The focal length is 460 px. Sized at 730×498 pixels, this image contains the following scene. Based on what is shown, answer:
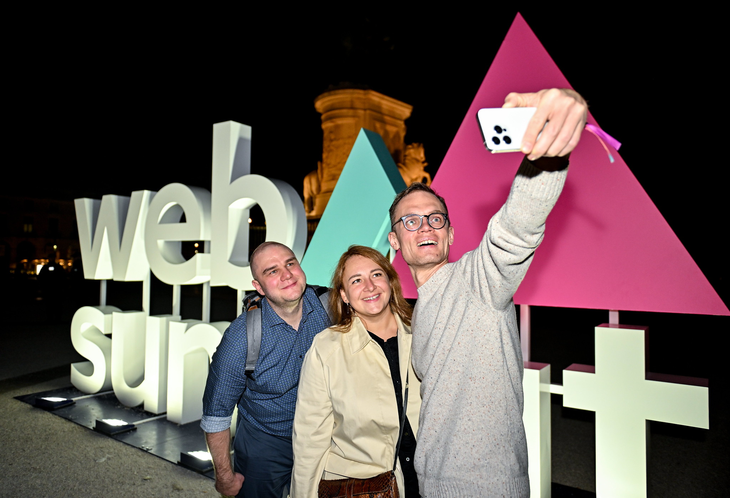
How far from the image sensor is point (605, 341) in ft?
9.83

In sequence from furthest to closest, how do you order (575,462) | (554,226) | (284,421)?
(575,462) > (554,226) > (284,421)

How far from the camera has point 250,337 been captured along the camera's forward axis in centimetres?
268

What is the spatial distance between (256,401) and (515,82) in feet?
9.26

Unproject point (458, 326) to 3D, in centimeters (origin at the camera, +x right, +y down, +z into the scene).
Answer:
(33, 27, 160)

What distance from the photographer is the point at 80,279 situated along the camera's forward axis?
20.1 meters

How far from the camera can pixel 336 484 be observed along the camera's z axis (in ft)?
6.73

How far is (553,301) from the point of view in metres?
3.19

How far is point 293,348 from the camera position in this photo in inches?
107

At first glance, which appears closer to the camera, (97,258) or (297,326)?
(297,326)

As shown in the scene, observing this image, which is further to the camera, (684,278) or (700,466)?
(700,466)

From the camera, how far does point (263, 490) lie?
8.59 ft

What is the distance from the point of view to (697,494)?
3.81 metres

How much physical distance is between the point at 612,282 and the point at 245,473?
2.55 metres

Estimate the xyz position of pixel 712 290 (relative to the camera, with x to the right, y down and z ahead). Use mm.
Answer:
(1953, 235, 2596)

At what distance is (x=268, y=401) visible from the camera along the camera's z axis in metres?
2.67

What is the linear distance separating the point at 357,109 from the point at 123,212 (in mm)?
8569

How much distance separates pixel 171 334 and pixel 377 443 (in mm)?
3885

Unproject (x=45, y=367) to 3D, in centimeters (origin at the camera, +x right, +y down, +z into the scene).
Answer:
(-549, 203, 794)

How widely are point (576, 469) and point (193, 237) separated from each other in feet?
15.0

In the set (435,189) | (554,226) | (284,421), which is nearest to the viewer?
(284,421)

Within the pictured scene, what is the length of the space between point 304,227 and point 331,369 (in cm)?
246

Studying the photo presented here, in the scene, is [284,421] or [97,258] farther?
[97,258]
